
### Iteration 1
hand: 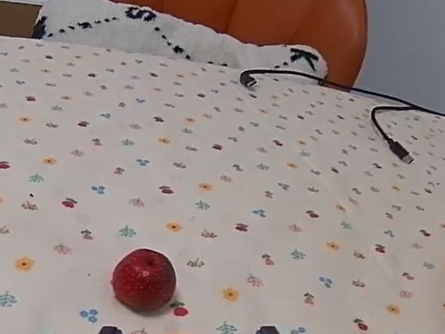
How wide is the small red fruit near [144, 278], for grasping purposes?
2.7 cm.

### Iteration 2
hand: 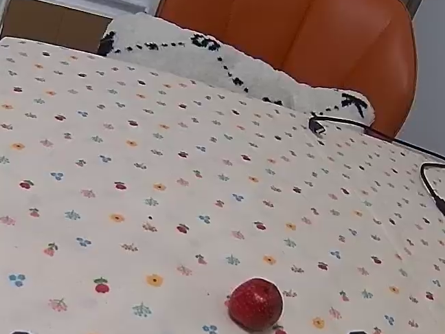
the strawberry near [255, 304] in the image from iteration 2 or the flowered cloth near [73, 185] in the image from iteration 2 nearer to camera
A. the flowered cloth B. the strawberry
B
